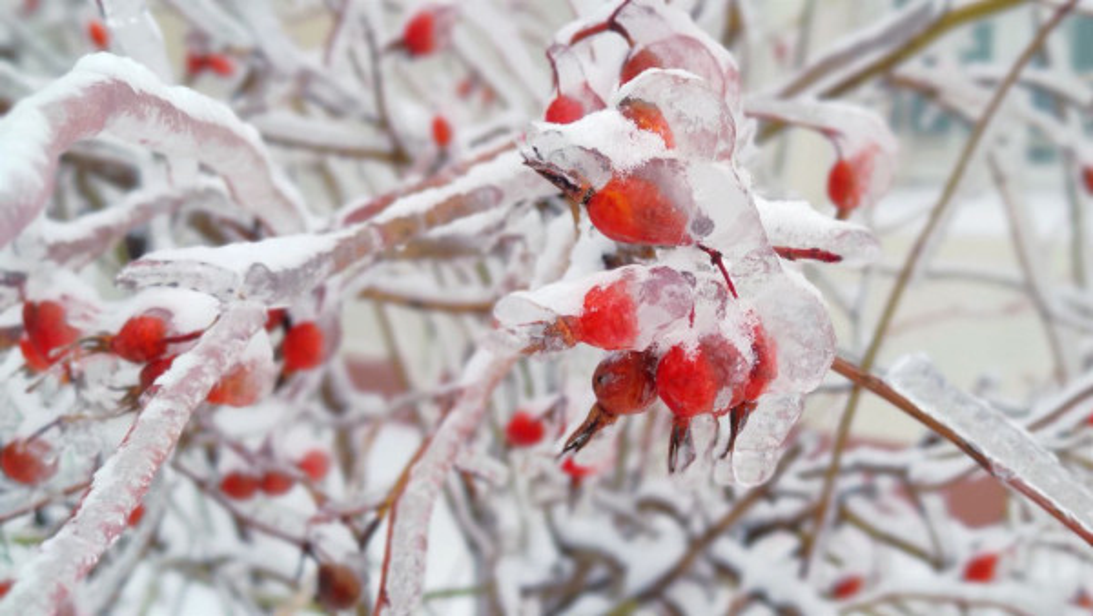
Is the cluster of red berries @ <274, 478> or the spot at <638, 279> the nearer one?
the spot at <638, 279>
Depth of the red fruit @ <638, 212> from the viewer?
roughly 0.19 metres
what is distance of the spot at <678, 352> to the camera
roughly 0.20 metres
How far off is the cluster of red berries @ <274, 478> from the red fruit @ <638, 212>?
roughly 0.25 metres
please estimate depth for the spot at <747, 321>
roughly 0.21 metres
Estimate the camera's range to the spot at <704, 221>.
roughly 0.19 metres
